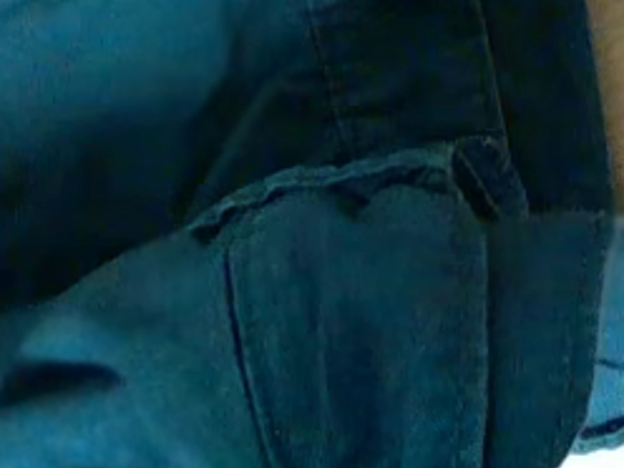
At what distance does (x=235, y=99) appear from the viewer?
0.739ft

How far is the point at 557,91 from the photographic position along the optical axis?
198mm

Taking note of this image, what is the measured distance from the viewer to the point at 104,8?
23.3cm

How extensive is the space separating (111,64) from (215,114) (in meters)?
0.032

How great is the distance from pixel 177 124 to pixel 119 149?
0.060 ft

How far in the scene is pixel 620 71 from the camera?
19.6cm

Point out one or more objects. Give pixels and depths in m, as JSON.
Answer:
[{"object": "navy garment", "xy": [18, 127], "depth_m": 0.243}]

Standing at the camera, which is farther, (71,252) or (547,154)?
(71,252)

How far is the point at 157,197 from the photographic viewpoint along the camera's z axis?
23.4 centimetres

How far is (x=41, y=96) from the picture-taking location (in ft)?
0.788

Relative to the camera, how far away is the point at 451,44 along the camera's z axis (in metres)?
0.204

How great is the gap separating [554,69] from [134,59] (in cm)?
11.2

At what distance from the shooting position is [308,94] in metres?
0.216

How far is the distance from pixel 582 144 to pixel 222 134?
0.095m

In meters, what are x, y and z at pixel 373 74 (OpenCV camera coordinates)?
(0.016, -0.040, 0.210)

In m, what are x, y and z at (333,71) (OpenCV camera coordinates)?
(0.006, -0.041, 0.213)

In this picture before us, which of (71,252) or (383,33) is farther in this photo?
(71,252)
